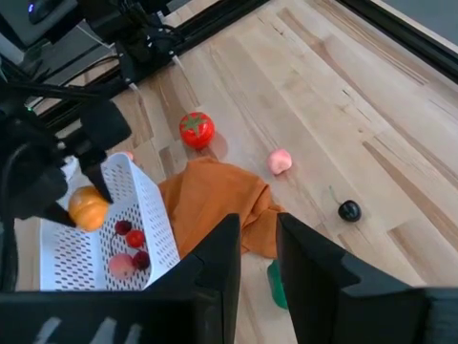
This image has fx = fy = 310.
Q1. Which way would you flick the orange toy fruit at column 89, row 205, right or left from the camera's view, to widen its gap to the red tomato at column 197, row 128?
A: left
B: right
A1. A

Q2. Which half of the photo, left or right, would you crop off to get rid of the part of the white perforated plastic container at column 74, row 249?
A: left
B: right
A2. A

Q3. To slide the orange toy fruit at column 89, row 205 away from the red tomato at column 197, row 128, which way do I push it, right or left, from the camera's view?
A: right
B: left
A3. B

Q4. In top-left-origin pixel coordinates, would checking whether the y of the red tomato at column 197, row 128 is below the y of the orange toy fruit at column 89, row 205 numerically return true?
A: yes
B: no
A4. A

